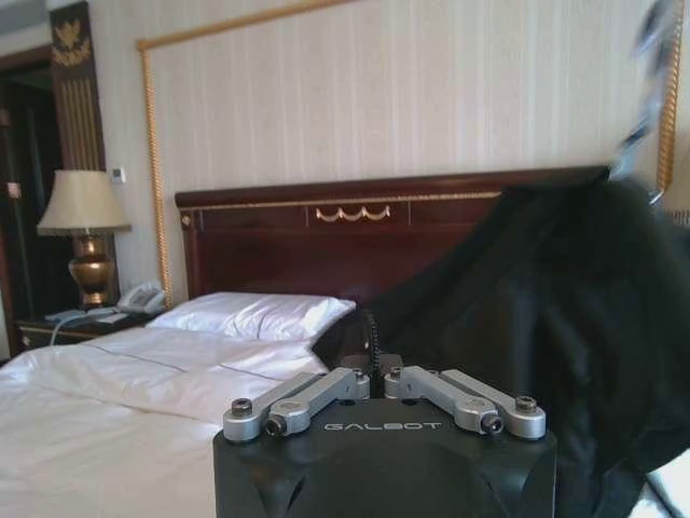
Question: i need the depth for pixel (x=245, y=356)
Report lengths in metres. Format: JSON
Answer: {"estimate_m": 1.221}

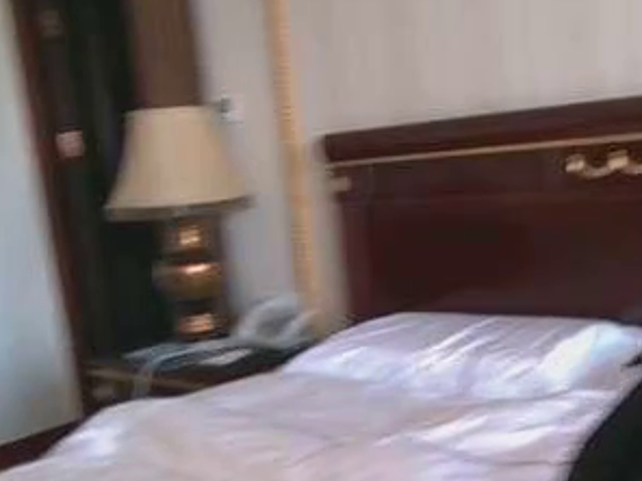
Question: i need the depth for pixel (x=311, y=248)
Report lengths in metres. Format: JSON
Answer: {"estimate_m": 2.768}

